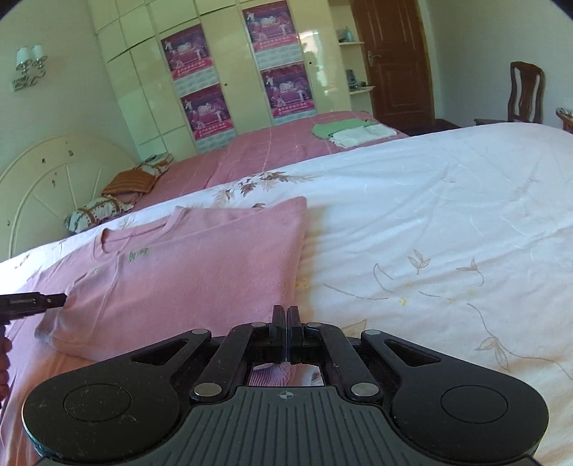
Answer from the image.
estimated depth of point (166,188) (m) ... 1.47
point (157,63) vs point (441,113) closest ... point (157,63)
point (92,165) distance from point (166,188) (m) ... 0.72
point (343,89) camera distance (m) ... 2.03
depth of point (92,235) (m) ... 0.44
